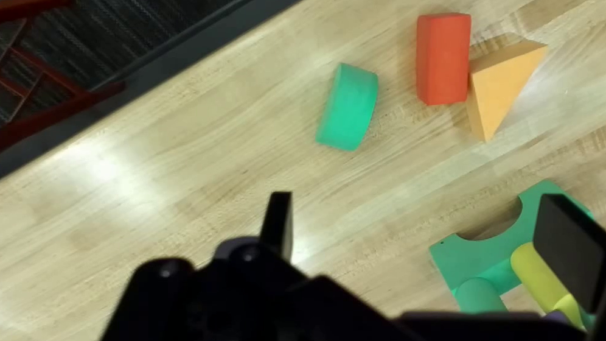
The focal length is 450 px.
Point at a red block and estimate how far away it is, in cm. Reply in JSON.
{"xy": [443, 28], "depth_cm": 37.6}
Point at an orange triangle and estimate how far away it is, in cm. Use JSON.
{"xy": [502, 70], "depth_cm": 39.6}
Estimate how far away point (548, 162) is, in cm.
48.3
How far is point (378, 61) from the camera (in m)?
0.419
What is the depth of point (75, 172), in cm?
42.7
